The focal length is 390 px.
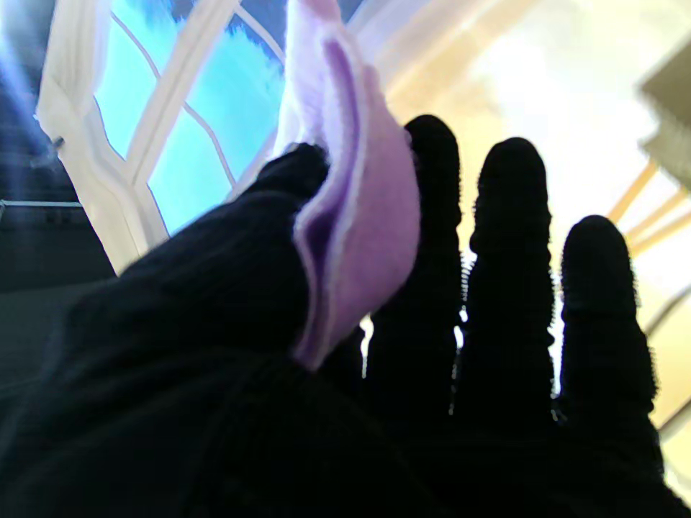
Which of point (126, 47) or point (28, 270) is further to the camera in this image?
point (28, 270)

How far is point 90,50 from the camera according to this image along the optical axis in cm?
85.5

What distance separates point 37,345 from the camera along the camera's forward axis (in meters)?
1.957

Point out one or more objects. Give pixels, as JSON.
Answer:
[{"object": "socks", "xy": [358, 216]}]

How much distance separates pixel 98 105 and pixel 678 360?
42.21 inches

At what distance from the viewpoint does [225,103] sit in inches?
26.78

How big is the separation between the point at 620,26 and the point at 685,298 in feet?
1.025

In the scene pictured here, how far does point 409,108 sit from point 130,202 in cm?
60.9

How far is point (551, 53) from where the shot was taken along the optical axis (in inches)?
17.46

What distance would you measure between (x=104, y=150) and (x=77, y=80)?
172mm

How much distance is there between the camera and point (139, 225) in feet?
2.705

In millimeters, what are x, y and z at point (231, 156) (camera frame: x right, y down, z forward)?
(-189, -173, 685)

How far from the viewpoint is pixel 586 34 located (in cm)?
42.5

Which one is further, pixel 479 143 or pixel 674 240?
pixel 479 143

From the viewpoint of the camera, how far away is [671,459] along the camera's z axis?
1.289ft

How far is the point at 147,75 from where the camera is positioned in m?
0.773

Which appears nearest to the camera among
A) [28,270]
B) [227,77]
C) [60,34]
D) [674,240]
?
[674,240]

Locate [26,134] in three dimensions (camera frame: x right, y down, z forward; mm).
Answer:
(-2053, -805, 2756)
